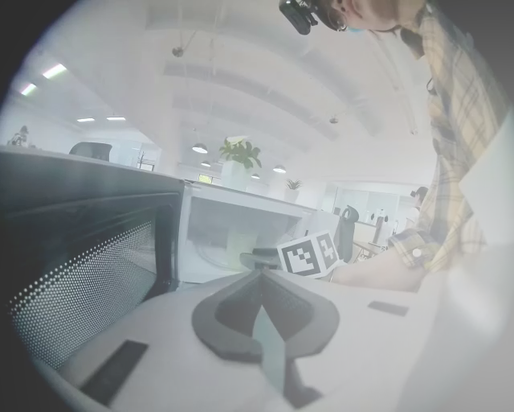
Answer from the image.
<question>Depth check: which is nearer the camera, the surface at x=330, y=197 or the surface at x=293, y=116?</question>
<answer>Should be the surface at x=293, y=116.</answer>
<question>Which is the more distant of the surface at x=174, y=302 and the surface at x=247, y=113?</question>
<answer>Probably the surface at x=247, y=113.</answer>
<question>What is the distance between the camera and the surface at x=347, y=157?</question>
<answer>About 3.00 m.</answer>
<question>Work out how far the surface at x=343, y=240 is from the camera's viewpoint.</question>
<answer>Somewhere near 1.10 m.</answer>
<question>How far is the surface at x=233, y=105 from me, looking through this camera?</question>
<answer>2.82 m.</answer>
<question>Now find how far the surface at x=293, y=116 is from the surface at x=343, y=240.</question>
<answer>Somewhere around 3.39 m.</answer>
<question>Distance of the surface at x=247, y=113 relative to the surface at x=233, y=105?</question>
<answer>approx 0.44 m</answer>
